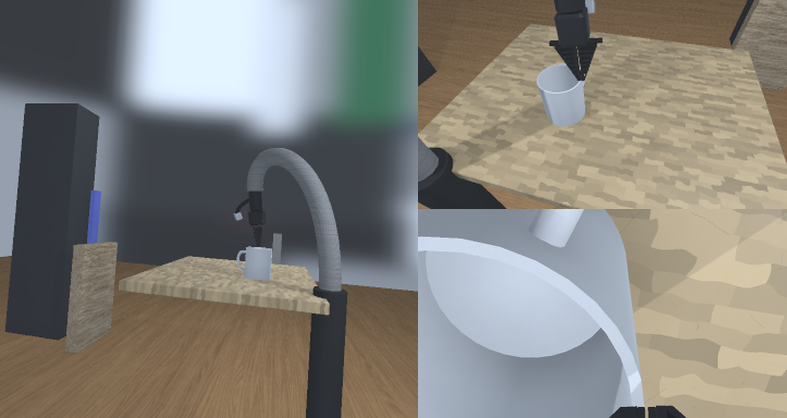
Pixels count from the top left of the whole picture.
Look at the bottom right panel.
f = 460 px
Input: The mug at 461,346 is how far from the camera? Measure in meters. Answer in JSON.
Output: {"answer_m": 0.209}
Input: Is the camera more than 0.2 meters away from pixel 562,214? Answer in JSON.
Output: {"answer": false}
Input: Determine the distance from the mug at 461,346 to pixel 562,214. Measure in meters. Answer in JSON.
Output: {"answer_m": 0.121}
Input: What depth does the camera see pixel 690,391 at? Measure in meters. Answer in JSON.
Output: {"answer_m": 0.235}
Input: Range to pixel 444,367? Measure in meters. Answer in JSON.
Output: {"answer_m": 0.191}
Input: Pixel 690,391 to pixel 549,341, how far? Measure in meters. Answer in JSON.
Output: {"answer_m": 0.078}
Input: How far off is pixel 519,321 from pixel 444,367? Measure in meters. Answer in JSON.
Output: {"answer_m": 0.039}
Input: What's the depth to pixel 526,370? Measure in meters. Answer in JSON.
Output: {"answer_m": 0.212}
